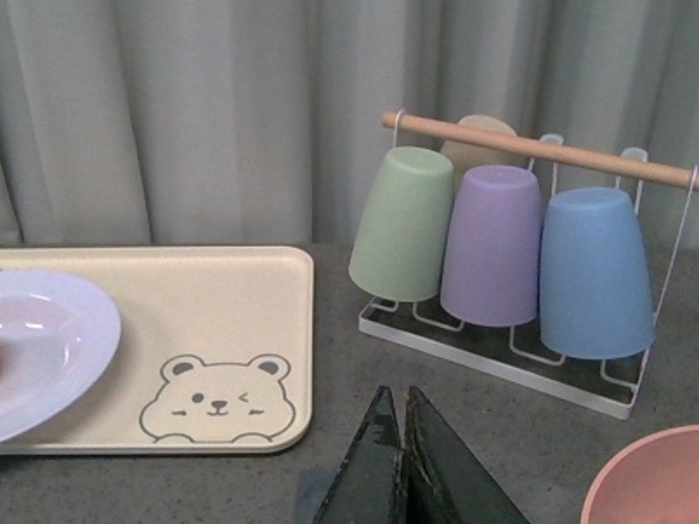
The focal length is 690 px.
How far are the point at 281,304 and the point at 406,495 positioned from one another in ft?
1.84

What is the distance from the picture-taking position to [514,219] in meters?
0.49

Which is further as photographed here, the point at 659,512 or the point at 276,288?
the point at 276,288

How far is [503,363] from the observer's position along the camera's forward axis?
1.843 ft

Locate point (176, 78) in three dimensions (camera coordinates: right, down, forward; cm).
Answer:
(-16.5, -17.4, 64.5)

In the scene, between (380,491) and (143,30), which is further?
(143,30)

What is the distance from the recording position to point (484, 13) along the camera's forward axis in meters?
0.65

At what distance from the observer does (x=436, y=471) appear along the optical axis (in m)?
0.08

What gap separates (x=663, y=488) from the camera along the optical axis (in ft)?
1.25

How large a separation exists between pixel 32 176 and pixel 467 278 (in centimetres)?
46.9

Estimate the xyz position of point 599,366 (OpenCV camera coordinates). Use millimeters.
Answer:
(196, 82, 552)

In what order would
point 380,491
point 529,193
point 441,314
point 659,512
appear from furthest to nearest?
1. point 441,314
2. point 529,193
3. point 659,512
4. point 380,491

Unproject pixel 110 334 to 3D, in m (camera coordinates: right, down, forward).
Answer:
(-0.196, 0.059, 0.559)

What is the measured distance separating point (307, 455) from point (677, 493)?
0.763 ft

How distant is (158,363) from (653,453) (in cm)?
37.4

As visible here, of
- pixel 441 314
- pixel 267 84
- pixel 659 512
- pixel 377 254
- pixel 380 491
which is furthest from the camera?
pixel 267 84

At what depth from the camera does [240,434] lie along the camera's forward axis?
499 mm

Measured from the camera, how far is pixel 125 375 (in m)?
0.55

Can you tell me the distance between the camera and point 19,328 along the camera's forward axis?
602 mm

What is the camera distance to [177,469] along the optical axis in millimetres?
474

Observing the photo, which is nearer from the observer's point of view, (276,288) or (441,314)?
(441,314)

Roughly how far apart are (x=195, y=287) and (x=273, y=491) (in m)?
0.26

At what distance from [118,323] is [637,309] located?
397mm
